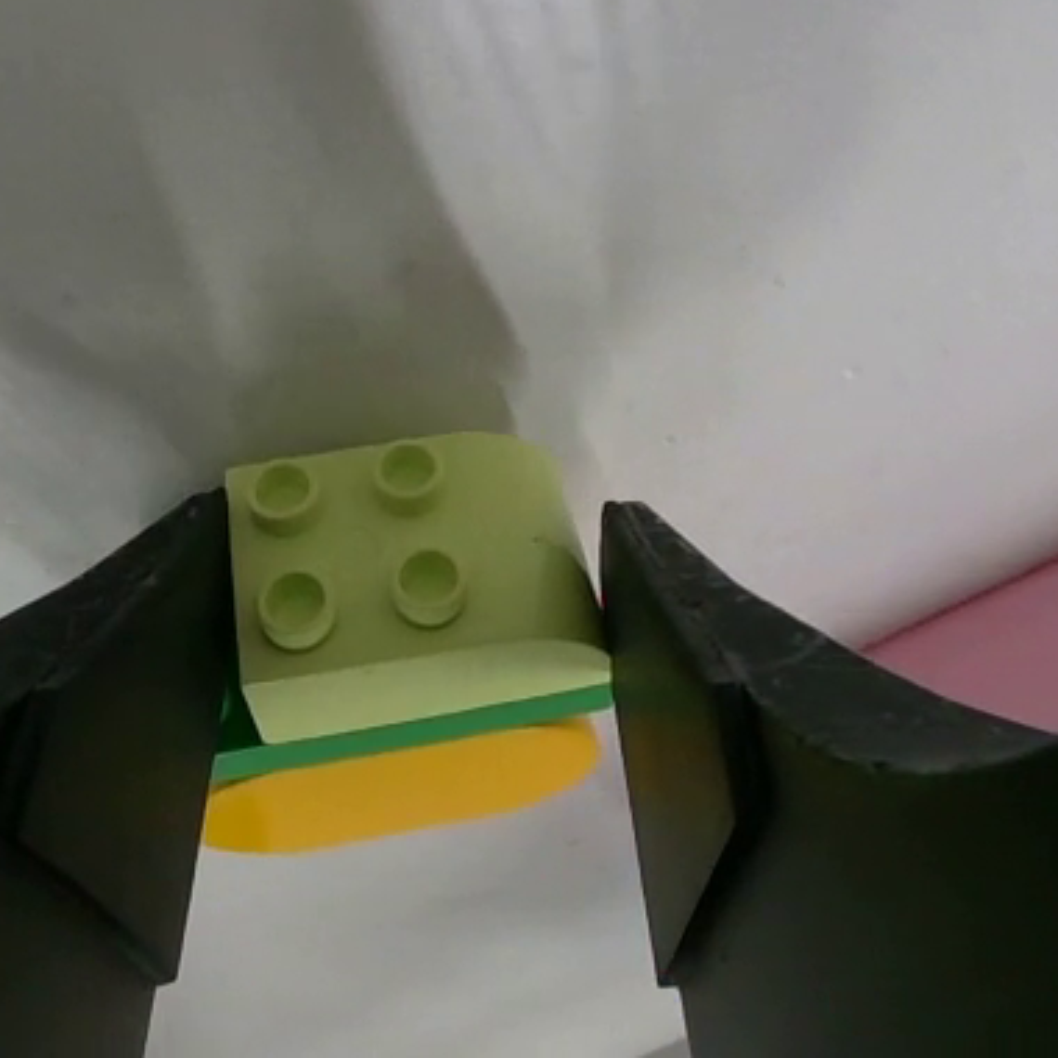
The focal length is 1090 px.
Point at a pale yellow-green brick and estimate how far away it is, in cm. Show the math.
Location: (396, 572)
Opposite edges: (237, 609), (576, 548)
Size in the image = sqrt((576 - 237)^2 + (609 - 548)^2) = 344 px
Actual size ≈ 4.4 cm
Distance = focal length * actual size / size in the image = 1090 * 4.4 / 344 = 13.9 cm
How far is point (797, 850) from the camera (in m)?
0.07
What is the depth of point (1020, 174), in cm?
16.3
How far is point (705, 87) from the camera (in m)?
0.13
